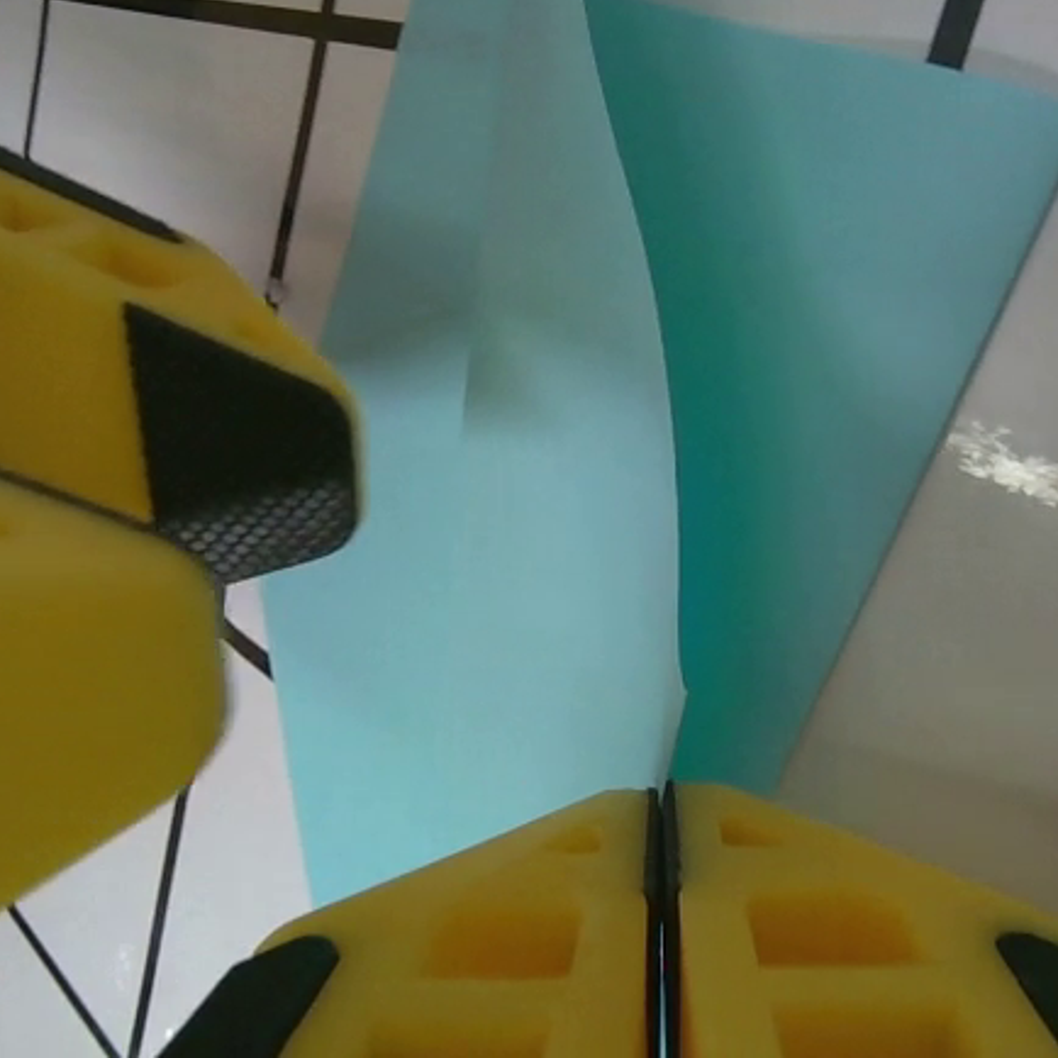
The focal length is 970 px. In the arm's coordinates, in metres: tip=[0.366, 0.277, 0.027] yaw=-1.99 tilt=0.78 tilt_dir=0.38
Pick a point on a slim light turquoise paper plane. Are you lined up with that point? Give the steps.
Slim light turquoise paper plane: pixel (815, 327)
Where the gripper would land if lowered vertically: (741, 802)
Gap right in the picture ≈ 0.012 m
Gap up in the picture ≈ 0.050 m
Picture right, in the arm's axes = (cos(yaw), sin(yaw)) = (cos(-1.99), sin(-1.99)) = (-0.407, -0.913)
Picture up, in the arm's axes = (-sin(yaw), cos(yaw)) = (0.913, -0.407)
Move = gap right · picture right + gap up · picture up = 0.012 · (-0.407, -0.913) + 0.050 · (0.913, -0.407) = (0.041, -0.031) m
Target = tip + move = (0.366, 0.277) + (0.041, -0.031) = (0.407, 0.246) m
Distance to move = √(0.041² + (-0.031)²) = 0.051 m
Lined up (within 0.02 m)? 0.051 ≥ 0.02, so no
